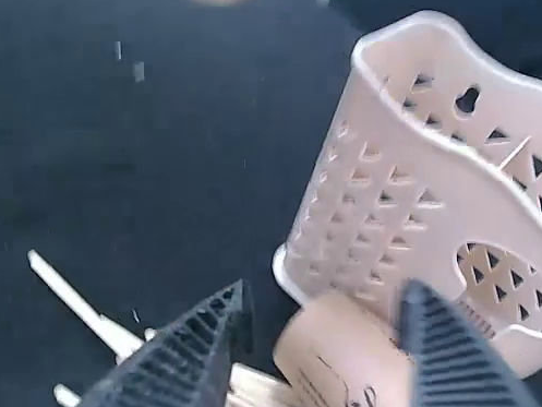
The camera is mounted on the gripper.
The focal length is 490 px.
Q1. Depth check: is the basket located at column 467, row 183 in front of pixel column 323, row 347 from the camera's point of view? (yes/no)
A1. Yes

Q2. Depth check: is pixel column 515, row 127 in front of pixel column 15, row 33 from the camera's point of view? (yes/no)
A2. Yes

Q3. Depth check: is pixel column 135, row 363 in front of pixel column 52, row 350 from the camera's point of view? (yes/no)
A3. Yes

